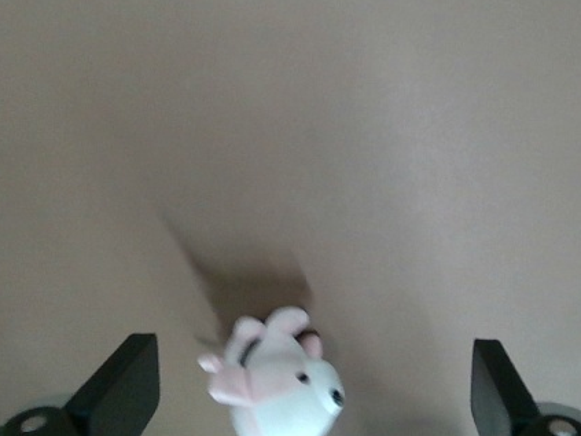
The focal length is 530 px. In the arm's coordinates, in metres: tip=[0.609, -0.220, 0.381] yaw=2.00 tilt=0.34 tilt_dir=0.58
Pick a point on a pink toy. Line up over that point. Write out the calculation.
Pink toy: pixel (282, 391)
Going straight down, the gripper lands at: (315, 76)
Gap right in the picture ≈ -0.045 m
Gap up in the picture ≈ -0.279 m
Picture right, in the arm's axes = (cos(yaw), sin(yaw)) = (cos(2.00), sin(2.00)) = (-0.416, 0.909)
Picture up, in the arm's axes = (-sin(yaw), cos(yaw)) = (-0.909, -0.416)
Move = gap right * picture right + gap up * picture up = -0.045 * (-0.416, 0.909) + (-0.279) * (-0.909, -0.416) = (0.272, 0.075) m
Target = tip + move = (0.609, -0.220) + (0.272, 0.075) = (0.881, -0.145) m
Length of the move = sqrt(0.272^2 + 0.075^2) = 0.282 m
Already lined up (within 0.02 m)? 0.282 >= 0.02, so no
